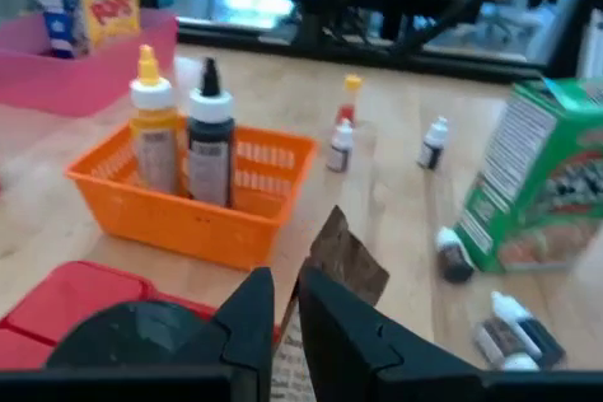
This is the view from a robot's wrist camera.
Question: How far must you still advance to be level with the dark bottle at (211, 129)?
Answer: 7.1 in

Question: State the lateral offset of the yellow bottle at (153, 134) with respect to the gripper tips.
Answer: left: 3.0 in

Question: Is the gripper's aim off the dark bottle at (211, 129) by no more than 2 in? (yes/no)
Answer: yes

